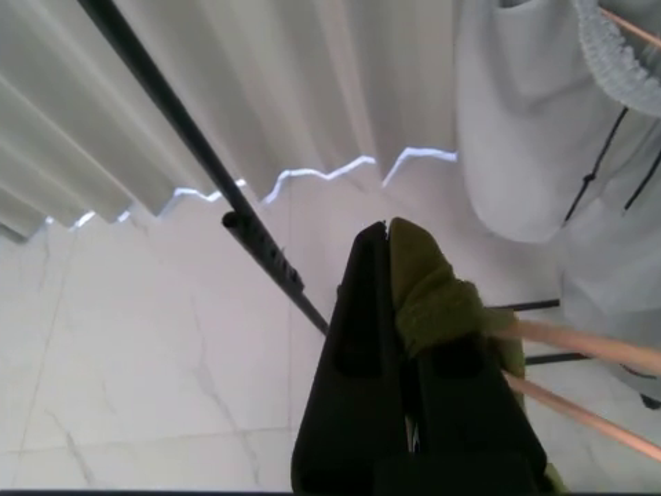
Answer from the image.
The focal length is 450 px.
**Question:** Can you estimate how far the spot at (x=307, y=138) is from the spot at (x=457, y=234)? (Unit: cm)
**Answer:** about 55 cm

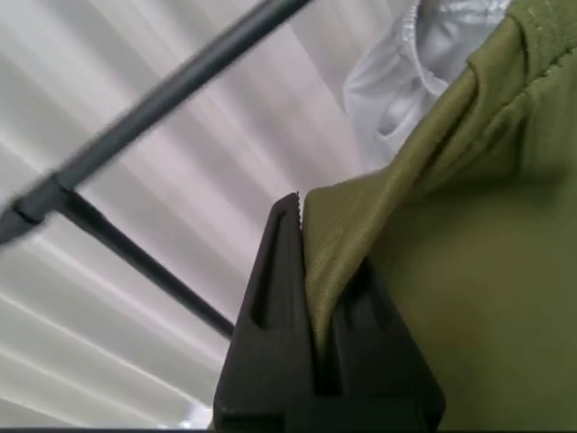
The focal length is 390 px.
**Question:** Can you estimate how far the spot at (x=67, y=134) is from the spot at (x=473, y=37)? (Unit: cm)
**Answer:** about 84 cm

